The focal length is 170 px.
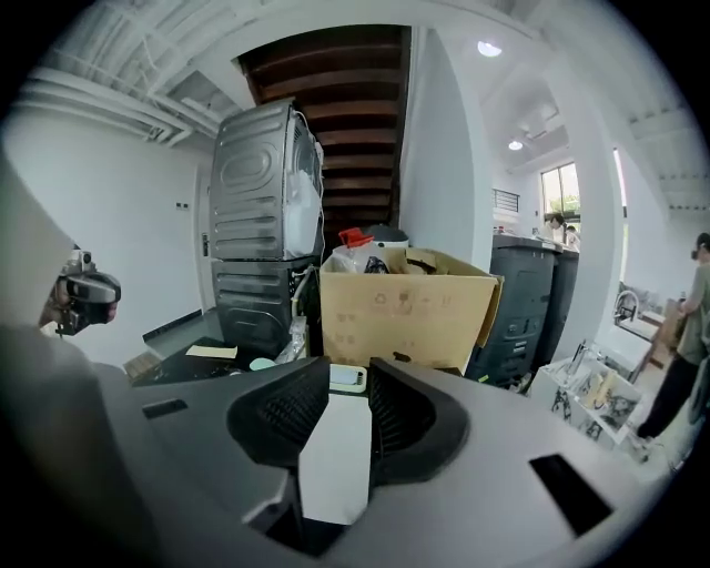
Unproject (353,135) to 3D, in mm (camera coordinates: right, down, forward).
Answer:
(4, -1355, 1309)

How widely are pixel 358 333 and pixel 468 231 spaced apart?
0.607 m

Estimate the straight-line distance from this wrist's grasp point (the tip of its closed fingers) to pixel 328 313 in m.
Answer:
0.374

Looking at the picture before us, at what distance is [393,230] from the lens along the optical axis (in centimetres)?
132.9

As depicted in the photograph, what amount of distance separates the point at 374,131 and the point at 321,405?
6.279 ft

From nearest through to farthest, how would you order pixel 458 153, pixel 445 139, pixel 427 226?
1. pixel 458 153
2. pixel 445 139
3. pixel 427 226

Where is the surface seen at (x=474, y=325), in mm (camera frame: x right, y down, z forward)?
(379, 148, 446)

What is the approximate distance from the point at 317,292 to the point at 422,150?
138.2 cm

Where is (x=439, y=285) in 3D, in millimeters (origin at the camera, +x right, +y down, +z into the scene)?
(233, 20, 419)

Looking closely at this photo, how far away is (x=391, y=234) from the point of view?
4.301 ft

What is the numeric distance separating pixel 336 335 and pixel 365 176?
1.903 m

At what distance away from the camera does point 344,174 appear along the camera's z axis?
1.767 metres

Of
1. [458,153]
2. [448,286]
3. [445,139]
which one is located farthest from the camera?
[445,139]

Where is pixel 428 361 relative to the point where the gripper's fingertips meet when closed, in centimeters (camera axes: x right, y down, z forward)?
(25.7, 22.1, 38.6)

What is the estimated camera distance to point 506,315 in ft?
2.295

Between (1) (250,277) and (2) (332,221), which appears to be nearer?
(1) (250,277)

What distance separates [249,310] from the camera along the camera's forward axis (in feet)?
2.636

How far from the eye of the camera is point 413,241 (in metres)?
1.539

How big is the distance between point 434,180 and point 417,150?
589mm

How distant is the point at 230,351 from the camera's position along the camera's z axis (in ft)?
1.607

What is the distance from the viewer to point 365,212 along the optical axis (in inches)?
89.89

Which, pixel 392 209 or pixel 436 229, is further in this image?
pixel 392 209

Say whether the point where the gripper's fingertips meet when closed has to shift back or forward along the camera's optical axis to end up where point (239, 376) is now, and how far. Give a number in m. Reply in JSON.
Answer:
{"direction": "back", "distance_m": 0.050}

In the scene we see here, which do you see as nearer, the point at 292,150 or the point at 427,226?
the point at 292,150

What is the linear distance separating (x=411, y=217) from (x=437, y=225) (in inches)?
30.37

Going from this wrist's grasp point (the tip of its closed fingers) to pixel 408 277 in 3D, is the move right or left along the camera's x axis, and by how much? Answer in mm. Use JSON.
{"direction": "right", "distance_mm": 151}

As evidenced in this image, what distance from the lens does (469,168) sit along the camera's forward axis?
1.778 ft
